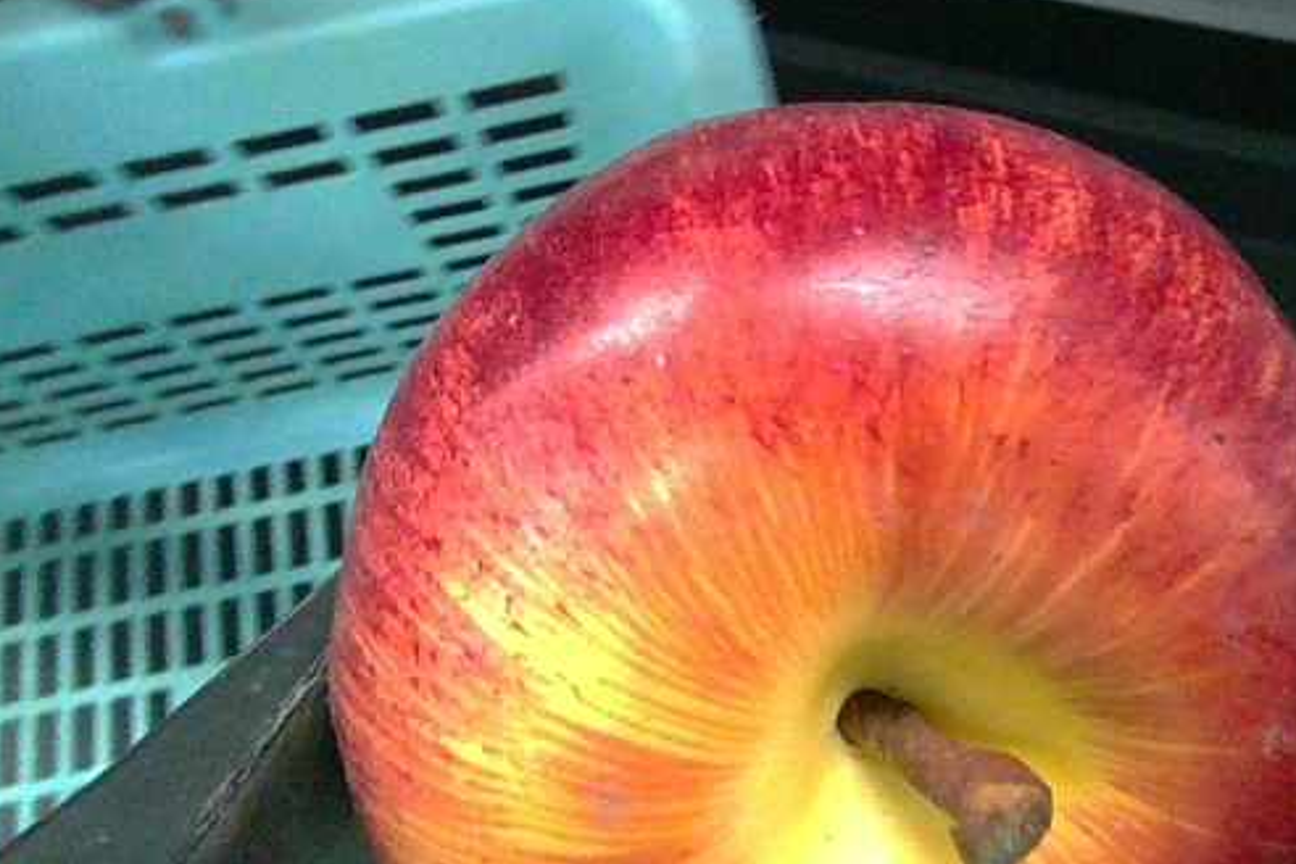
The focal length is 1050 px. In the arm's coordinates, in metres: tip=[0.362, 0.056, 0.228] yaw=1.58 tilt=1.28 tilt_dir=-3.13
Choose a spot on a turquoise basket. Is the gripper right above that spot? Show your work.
Turquoise basket: at (193, 214)
Going straight down, the gripper lands at: (817, 566)
Gap right in the picture ≈ -0.158 m
Gap up in the picture ≈ 0.164 m
Picture right, in the arm's axes = (cos(yaw), sin(yaw)) = (cos(1.58), sin(1.58)) = (-0.009, 1.000)
Picture up, in the arm's axes = (-sin(yaw), cos(yaw)) = (-1.000, -0.009)
Move = gap right · picture right + gap up · picture up = -0.158 · (-0.009, 1.000) + 0.164 · (-1.000, -0.009) = (-0.163, -0.159) m
Goal = tip + move = (0.362, 0.056) + (-0.163, -0.159) = (0.199, -0.103) m
Length of the move = √((-0.163)² + (-0.159)²) = 0.228 m
Lined up (within 0.02 m)? 0.228 ≥ 0.02, so no
